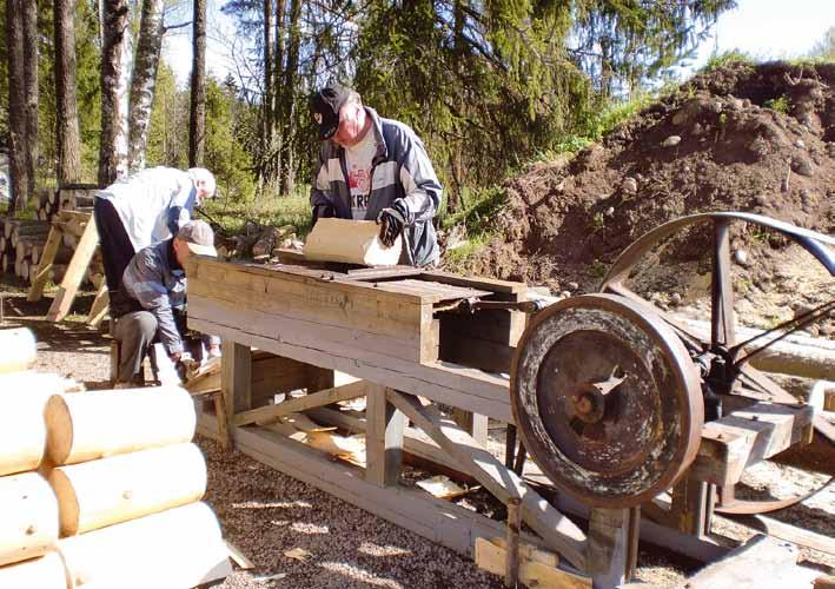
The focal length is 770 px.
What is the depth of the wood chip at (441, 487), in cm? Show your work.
Endpoints: (415, 483), (466, 491)
True size ~ 29.3 cm
Size in the image = sqrt((466 - 415)**2 + (491 - 483)**2) = 52 px
Distance = focal length * true size / size in the image = 770 * 29.3 / 52 = 433.9 cm
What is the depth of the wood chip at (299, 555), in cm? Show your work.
Endpoints: (285, 550), (310, 557)
True size ~ 12.1 cm
Size in the image = sqrt((310 - 285)**2 + (557 - 550)**2) = 26 px
Distance = focal length * true size / size in the image = 770 * 12.1 / 26 = 358.3 cm
